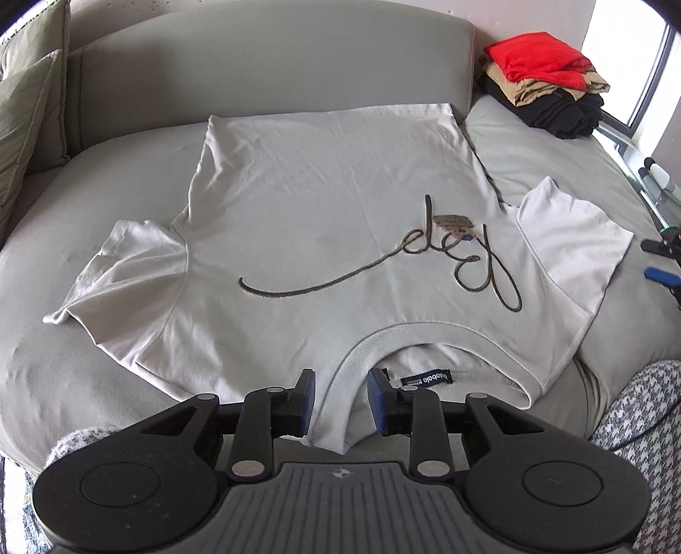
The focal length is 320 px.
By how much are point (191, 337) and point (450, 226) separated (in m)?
0.281

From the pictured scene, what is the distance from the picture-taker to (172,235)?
0.947ft

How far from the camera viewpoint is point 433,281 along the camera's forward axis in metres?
0.278

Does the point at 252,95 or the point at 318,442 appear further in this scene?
the point at 252,95

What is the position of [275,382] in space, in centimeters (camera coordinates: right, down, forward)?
(-4.6, 5.5, 20.5)

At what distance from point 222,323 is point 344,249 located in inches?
5.17

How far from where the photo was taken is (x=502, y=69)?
0.423 meters

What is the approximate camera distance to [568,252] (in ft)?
0.990

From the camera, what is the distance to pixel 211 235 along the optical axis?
0.967 feet

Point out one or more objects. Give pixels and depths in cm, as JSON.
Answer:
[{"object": "grey sofa", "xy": [264, 56], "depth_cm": 43.9}]

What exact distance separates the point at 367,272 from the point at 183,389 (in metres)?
0.179

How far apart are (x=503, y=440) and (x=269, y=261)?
24.9cm

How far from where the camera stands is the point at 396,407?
0.320ft

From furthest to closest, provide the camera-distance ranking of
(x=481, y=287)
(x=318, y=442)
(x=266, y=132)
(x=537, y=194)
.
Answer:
(x=266, y=132)
(x=537, y=194)
(x=481, y=287)
(x=318, y=442)

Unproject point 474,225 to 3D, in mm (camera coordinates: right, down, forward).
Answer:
(152, -88, 340)

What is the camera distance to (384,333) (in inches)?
9.34

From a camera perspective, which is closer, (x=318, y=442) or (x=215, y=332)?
(x=318, y=442)

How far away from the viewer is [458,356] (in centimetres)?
22.8
